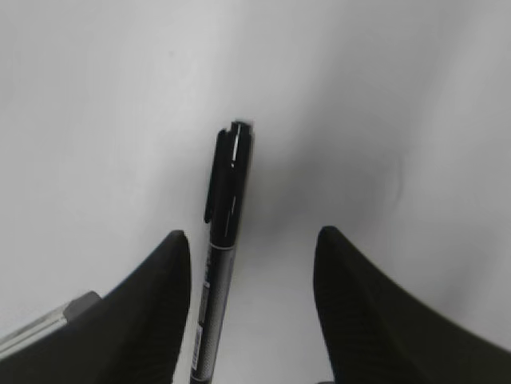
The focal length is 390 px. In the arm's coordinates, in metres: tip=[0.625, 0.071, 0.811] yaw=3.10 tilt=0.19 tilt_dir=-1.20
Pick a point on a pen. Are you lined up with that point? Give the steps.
Pen: pixel (231, 160)
Going straight down, the gripper lands at: (258, 215)
Gap right in the image: about -0.011 m
Gap up in the image: about 0.024 m
Image right, in the arm's axes = (cos(yaw), sin(yaw)) = (cos(3.10), sin(3.10)) = (-0.999, 0.042)
Image up, in the arm's axes = (-sin(yaw), cos(yaw)) = (-0.042, -0.999)
Move = gap right * image right + gap up * image up = -0.011 * (-0.999, 0.042) + 0.024 * (-0.042, -0.999) = (0.010, -0.024) m
Goal = tip + move = (0.625, 0.071) + (0.010, -0.024) = (0.635, 0.047) m
Distance to move = sqrt(0.010^2 + (-0.024)^2) = 0.026 m
Lined up (within 0.02 m)? 0.026 >= 0.02, so no
